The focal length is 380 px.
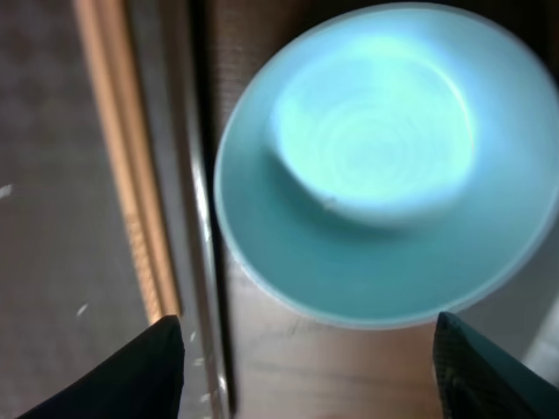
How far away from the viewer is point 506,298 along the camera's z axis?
0.169 meters

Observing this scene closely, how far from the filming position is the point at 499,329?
0.170 meters

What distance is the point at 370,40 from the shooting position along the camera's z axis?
0.139m

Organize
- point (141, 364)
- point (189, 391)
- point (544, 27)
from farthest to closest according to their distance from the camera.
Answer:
1. point (189, 391)
2. point (544, 27)
3. point (141, 364)

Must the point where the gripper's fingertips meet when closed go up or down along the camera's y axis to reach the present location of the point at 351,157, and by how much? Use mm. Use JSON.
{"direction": "up", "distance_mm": 57}

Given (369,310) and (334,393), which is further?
(334,393)

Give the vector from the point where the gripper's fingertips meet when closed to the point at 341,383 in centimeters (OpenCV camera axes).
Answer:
(3.3, 7.8, 14.7)

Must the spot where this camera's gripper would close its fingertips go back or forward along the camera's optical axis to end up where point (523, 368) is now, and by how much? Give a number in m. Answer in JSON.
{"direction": "back", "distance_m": 0.032}

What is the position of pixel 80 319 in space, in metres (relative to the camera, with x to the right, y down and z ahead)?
(-0.109, 0.061, 0.217)

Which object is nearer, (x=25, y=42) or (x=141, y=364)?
(x=141, y=364)

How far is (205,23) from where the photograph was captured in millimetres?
145

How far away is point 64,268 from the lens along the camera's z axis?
0.201 m

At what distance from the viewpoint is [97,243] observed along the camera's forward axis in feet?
0.632

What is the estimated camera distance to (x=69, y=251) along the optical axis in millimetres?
196

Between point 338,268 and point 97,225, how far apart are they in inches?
4.57

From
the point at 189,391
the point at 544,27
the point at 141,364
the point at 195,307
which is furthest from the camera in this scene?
the point at 189,391

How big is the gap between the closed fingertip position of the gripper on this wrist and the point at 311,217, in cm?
8.8

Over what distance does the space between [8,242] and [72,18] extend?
11.5 centimetres

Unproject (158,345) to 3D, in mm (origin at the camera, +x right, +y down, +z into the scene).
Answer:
(-25, 28, 81)

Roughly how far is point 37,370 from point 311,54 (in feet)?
0.793

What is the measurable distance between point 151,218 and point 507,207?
0.155 m

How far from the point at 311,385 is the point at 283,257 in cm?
12.7

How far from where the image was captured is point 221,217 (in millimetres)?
138

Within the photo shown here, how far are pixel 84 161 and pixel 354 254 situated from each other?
5.02 inches

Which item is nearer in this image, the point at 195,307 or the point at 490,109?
the point at 490,109

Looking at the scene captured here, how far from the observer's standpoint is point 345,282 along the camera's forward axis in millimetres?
167

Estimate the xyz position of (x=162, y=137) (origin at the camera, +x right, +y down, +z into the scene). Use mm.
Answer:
(-49, -31, 166)
